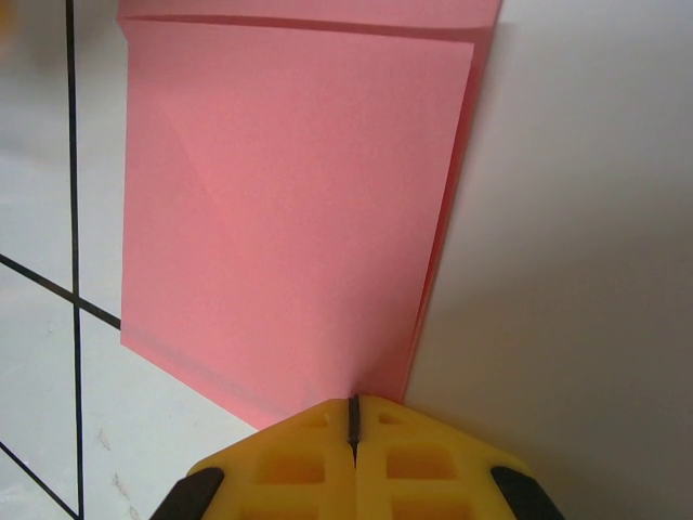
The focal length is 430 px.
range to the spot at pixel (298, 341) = 10.1 cm
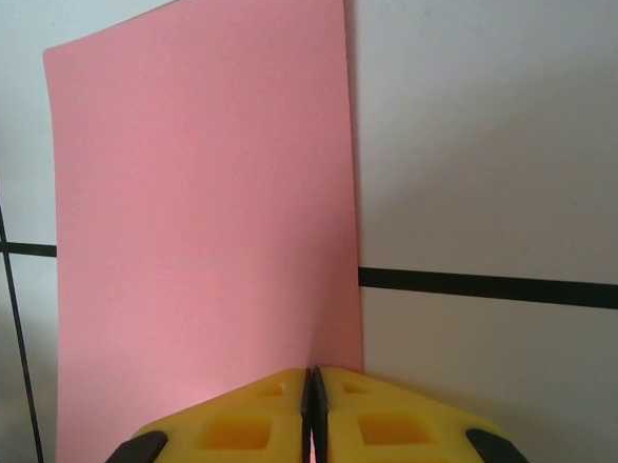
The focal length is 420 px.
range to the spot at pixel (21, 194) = 13.6 cm
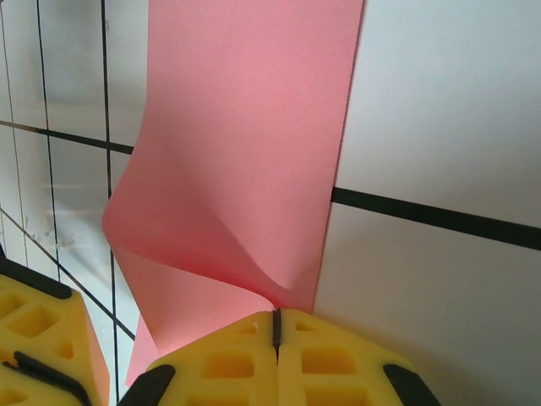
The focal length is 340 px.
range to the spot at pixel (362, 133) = 7.8 cm
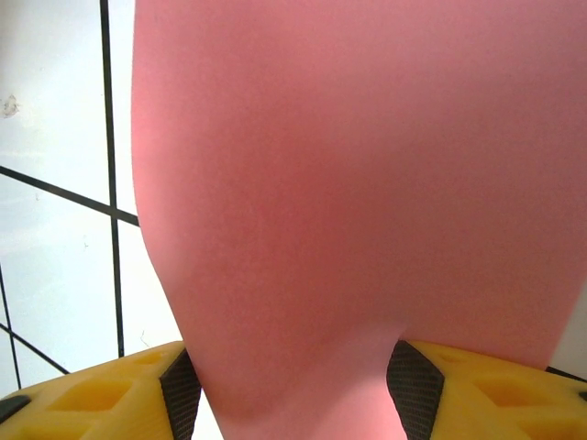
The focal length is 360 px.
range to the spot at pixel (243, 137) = 9.0 cm
